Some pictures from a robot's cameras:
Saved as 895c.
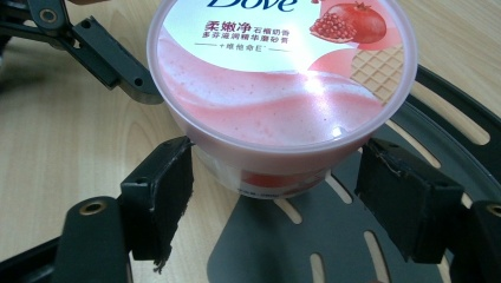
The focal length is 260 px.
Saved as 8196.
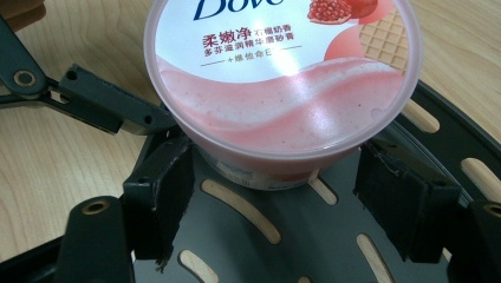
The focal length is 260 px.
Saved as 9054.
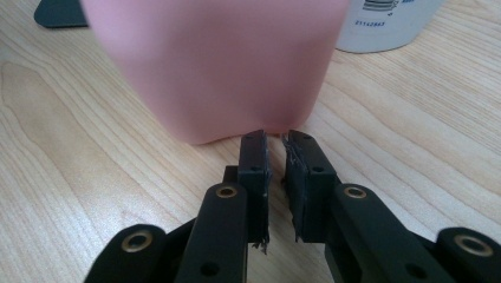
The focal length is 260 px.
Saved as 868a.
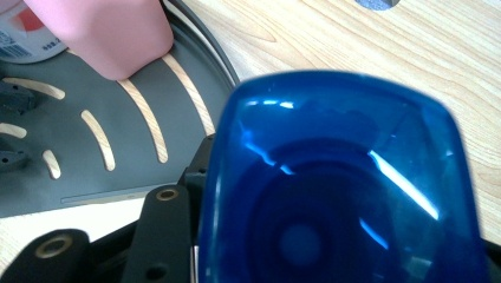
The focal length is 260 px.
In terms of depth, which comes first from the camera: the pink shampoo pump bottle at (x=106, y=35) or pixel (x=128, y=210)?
the pink shampoo pump bottle at (x=106, y=35)
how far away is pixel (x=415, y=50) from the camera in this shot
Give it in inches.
approximately 8.7 in
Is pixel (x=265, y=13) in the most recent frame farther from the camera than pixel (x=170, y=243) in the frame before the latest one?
yes
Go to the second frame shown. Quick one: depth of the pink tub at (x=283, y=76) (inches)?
approximately 2.8 in
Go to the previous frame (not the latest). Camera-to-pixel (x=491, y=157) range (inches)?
approximately 4.4 in
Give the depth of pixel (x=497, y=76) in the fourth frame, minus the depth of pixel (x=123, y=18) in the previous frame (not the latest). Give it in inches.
6.1 in
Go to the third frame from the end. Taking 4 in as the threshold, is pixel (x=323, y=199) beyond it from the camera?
yes
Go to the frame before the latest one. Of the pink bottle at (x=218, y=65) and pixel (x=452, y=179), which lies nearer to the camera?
the pink bottle at (x=218, y=65)
